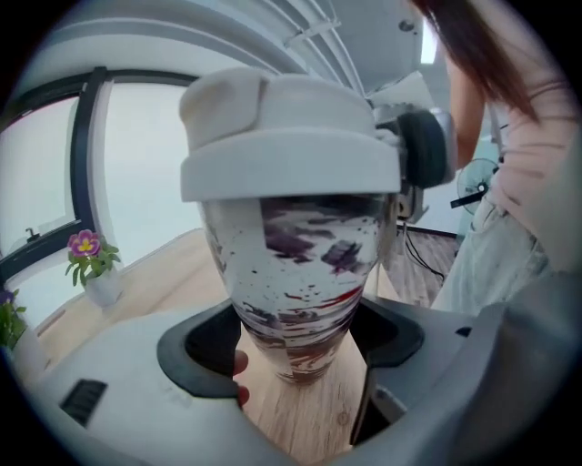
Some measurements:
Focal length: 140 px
**Question:** Give me the depth of pixel (166, 260). (in centimetres) Number only.
**Answer:** 30.9

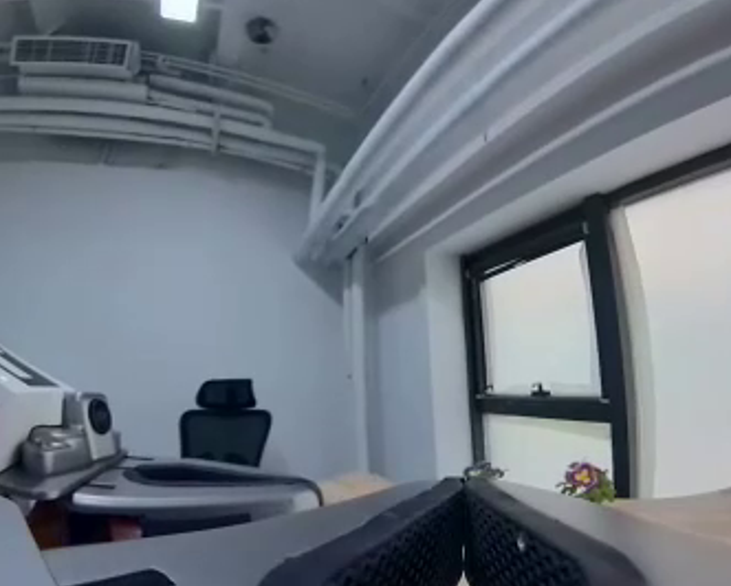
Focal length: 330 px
**Question:** Give me the depth of pixel (302, 89). (in centimetres) Number only.
**Answer:** 255.9

